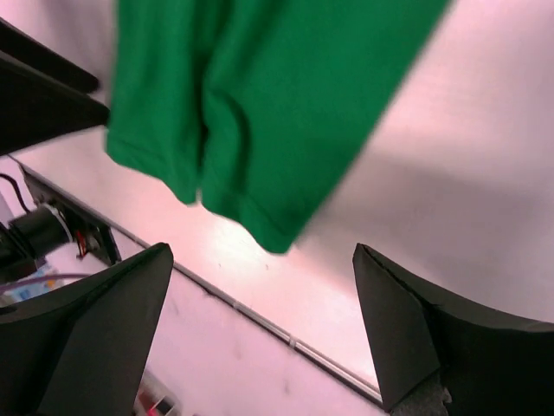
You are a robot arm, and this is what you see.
Looking at the spot at pixel x=503, y=174 and the spot at pixel x=389, y=386, the one further back is the spot at pixel x=503, y=174.
Along the camera's viewing axis, the spot at pixel x=436, y=84 is 13.2 centimeters out.
The distance of the spot at pixel x=389, y=386 from the spot at pixel x=393, y=238 is about 8.9 centimeters.
Between the spot at pixel x=513, y=35 and the spot at pixel x=320, y=355, the lens is nearest to the spot at pixel x=513, y=35.
The spot at pixel x=393, y=238 appears at a camera distance of 18.0 centimeters.
The camera is separated from the spot at pixel x=143, y=201 by 33.1 centimeters.
